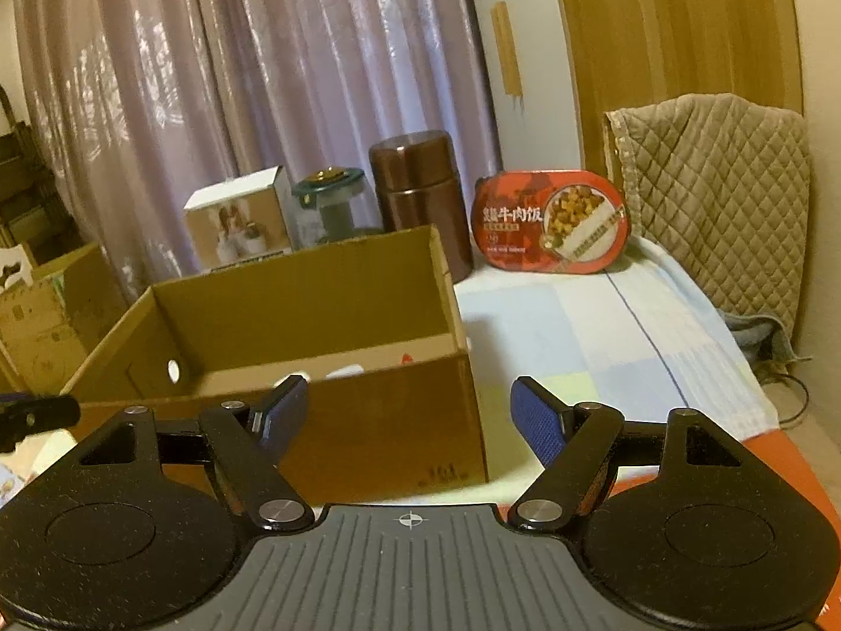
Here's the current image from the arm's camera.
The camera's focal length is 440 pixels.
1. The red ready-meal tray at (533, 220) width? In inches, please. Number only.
5.1
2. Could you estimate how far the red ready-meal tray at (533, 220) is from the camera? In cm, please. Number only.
54.2
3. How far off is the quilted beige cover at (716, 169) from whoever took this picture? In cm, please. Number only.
53.5
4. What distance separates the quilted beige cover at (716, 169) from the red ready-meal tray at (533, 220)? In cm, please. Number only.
32.0
